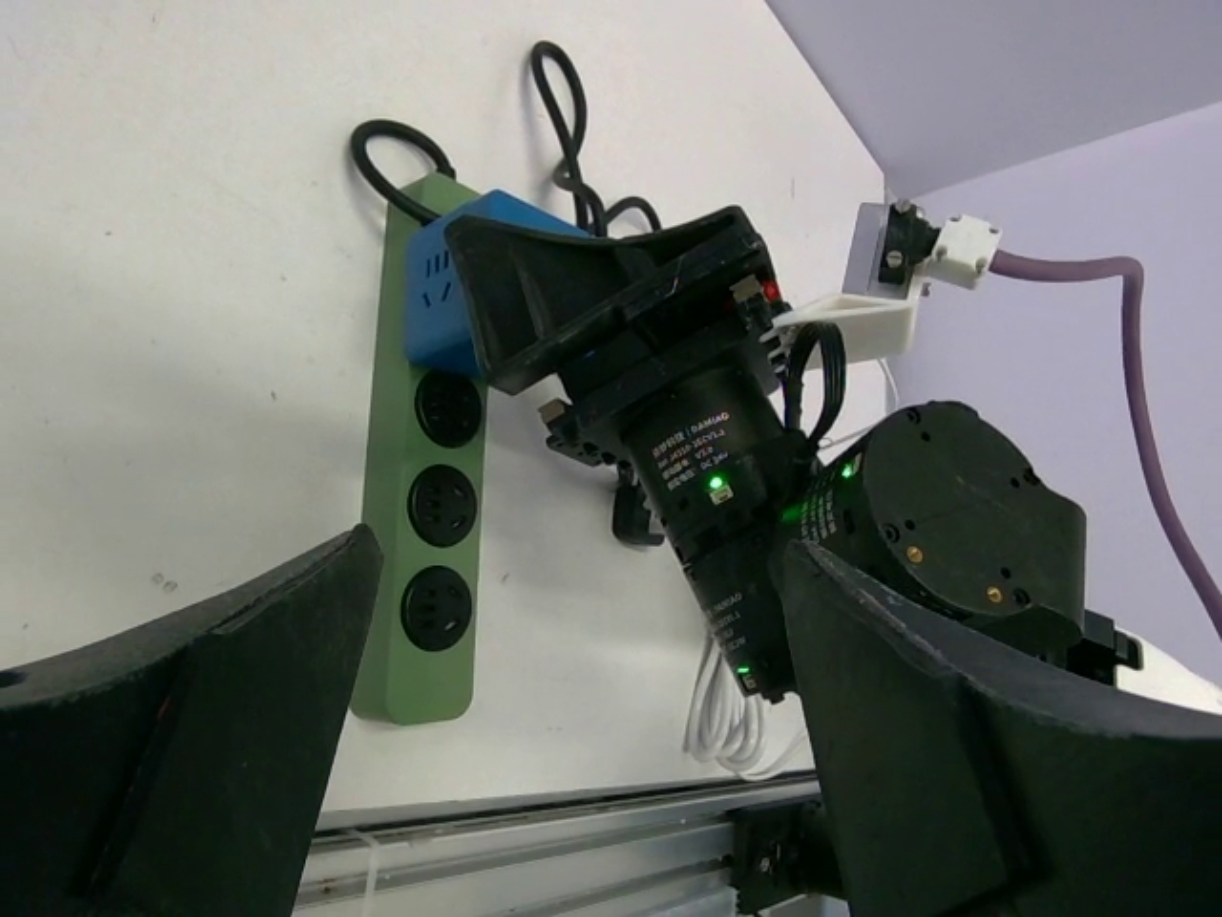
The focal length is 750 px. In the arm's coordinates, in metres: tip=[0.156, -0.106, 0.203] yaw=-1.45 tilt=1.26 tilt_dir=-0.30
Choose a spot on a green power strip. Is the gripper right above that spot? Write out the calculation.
Green power strip: at (409, 686)
Spot straight below the gripper: (169, 563)
Offset right in the image ≈ 0.087 m
Offset up in the image ≈ -0.048 m
Image right, in the arm's axes = (cos(yaw), sin(yaw)) = (cos(-1.45), sin(-1.45)) = (0.121, -0.993)
Image up, in the arm's axes = (-sin(yaw), cos(yaw)) = (0.993, 0.121)
Move = offset right · image right + offset up · image up = 0.087 · (0.121, -0.993) + (-0.048) · (0.993, 0.121) = (-0.037, -0.092) m
Target = tip + move = (0.156, -0.106) + (-0.037, -0.092) = (0.119, -0.198) m
Distance to move = √((-0.037)² + (-0.092)²) = 0.099 m
Lined up (within 0.02 m)? 0.099 ≥ 0.02, so no
